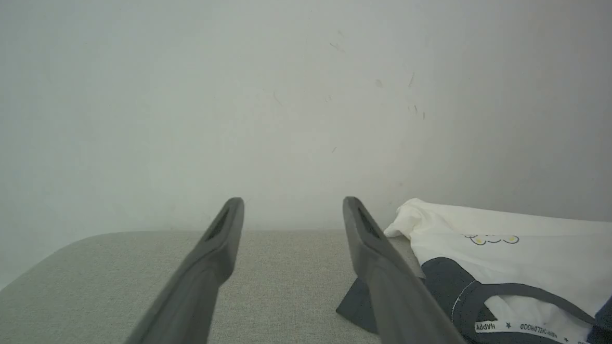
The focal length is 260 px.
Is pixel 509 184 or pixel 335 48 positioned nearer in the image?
pixel 335 48

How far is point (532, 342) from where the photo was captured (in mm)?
230

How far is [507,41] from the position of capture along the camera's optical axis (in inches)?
18.39

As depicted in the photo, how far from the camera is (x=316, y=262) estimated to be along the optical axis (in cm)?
36.4

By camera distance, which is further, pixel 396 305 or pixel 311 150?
pixel 311 150

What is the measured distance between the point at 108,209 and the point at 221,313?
0.479 m

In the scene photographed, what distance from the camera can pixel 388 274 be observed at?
6.9 centimetres

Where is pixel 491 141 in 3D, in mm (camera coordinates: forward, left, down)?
(546, -398, -65)

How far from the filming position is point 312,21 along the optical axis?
450mm

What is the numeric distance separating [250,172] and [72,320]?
362 mm

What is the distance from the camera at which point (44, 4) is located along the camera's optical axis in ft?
1.367

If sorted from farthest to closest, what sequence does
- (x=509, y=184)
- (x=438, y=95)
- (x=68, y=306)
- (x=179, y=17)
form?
(x=509, y=184), (x=438, y=95), (x=179, y=17), (x=68, y=306)

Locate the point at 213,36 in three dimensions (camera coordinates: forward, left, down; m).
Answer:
(0.453, 0.169, -0.247)

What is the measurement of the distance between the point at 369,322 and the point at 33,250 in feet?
2.782

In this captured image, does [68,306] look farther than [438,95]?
No

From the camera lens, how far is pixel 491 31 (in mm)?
460

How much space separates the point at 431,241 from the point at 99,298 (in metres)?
0.458

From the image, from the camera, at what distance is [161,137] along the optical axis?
1.716 feet

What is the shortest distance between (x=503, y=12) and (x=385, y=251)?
59.2cm

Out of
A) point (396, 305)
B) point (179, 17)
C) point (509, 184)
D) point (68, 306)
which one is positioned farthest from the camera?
point (509, 184)

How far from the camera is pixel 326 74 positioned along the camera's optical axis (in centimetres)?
48.7

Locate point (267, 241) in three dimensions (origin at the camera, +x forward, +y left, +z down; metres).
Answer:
(0.420, 0.064, 0.114)

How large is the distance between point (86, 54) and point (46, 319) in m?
0.447
